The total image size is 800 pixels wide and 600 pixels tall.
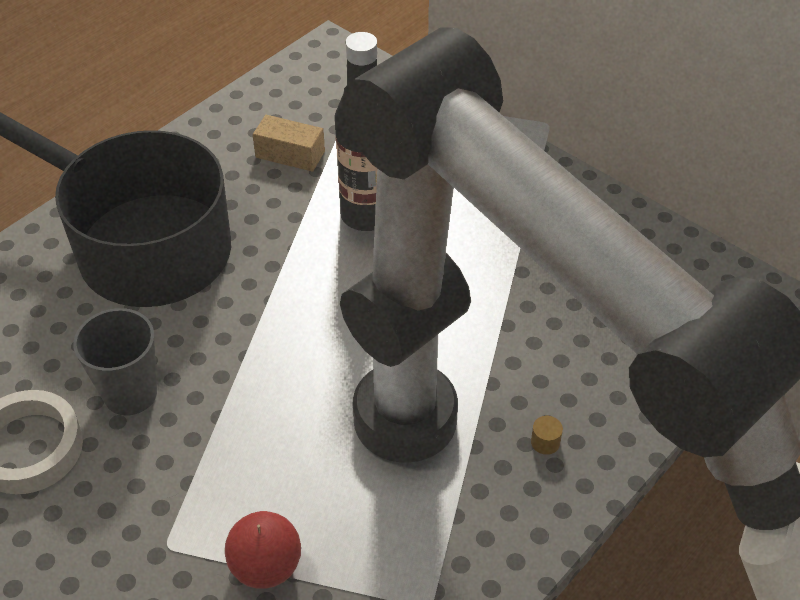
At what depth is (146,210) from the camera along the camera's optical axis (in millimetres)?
1284

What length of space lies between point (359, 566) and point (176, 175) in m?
0.504

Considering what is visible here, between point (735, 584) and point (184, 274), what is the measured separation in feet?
3.192

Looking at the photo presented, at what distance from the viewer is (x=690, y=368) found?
64.3 cm

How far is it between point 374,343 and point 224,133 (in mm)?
510

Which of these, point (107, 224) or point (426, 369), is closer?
point (426, 369)

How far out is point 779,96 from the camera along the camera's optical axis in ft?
4.499

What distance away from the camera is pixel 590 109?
160.1 centimetres

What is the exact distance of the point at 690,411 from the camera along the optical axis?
2.181 ft

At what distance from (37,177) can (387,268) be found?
1527mm

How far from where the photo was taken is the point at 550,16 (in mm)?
1550

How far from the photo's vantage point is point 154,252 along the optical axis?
1.136 m

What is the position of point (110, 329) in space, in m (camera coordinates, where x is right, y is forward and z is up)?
(-0.274, 1.094, -0.028)

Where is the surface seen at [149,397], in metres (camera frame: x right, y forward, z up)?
(-0.239, 1.104, -0.093)

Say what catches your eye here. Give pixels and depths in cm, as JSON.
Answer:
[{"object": "cylinder", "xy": [546, 435], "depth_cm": 106.4}, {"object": "cup", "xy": [117, 348], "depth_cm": 111.2}]

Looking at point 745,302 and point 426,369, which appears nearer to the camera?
point 745,302

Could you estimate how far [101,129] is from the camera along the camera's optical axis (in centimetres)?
233.4

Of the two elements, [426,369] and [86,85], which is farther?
[86,85]
